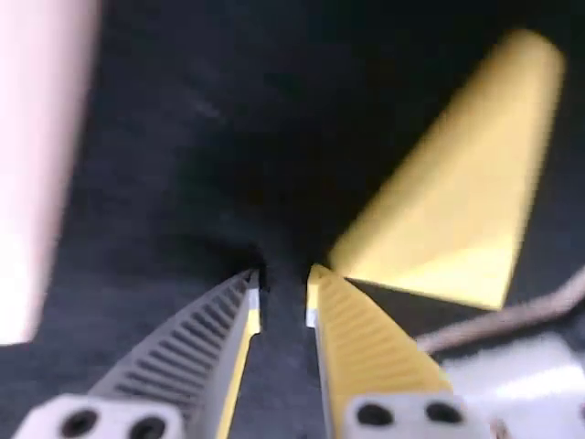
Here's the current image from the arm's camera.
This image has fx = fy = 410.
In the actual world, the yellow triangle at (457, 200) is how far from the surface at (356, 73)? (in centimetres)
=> About 5.2 centimetres
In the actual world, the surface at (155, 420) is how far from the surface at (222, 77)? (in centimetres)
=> About 6.8 centimetres
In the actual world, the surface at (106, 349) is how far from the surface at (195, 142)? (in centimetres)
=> About 8.1 centimetres
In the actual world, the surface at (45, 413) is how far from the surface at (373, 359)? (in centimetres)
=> About 6.2 centimetres
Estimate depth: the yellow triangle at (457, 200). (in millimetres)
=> About 123 millimetres
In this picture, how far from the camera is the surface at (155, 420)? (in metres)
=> About 0.071 metres
